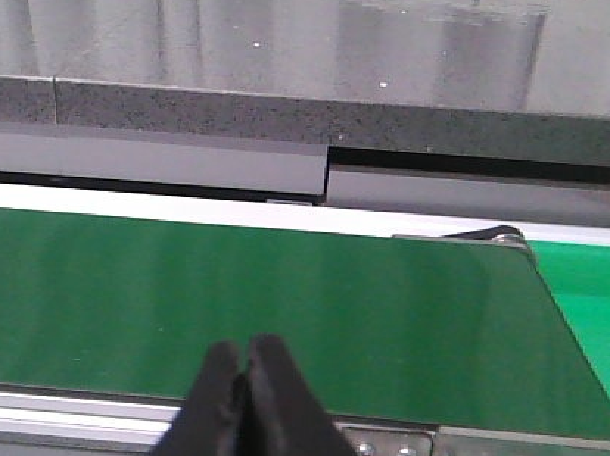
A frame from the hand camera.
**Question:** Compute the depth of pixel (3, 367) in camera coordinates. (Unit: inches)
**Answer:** 11.4 in.

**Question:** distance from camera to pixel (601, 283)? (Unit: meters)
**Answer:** 0.511 m.

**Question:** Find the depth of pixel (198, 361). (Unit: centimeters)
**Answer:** 30.6 cm.

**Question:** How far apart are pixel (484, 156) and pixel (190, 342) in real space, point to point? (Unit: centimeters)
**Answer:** 34.2 cm.

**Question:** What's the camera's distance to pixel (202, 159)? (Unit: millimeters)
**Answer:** 594 mm.

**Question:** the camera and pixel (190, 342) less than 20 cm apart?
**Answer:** No.

